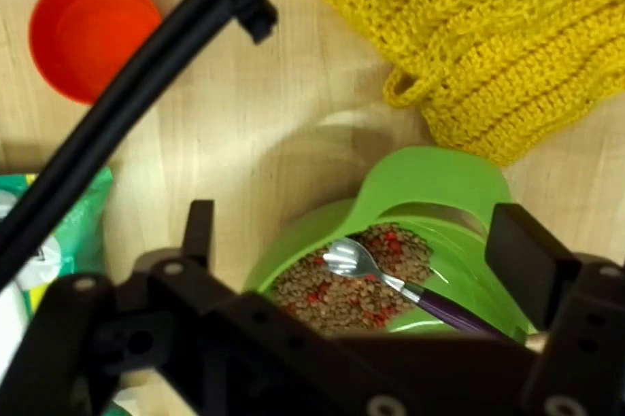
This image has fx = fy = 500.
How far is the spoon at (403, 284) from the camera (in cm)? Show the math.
Actual span ~ 12.9 cm
Opposite edges: (328, 250), (485, 321)
Span in the image = sqrt((485 - 328)**2 + (321 - 250)**2) = 172 px
Distance = focal length * actual span / span in the image = 500 * 12.9 / 172 = 37.5 cm
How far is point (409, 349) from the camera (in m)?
0.093
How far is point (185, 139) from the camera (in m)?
0.339
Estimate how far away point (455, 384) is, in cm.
8.4
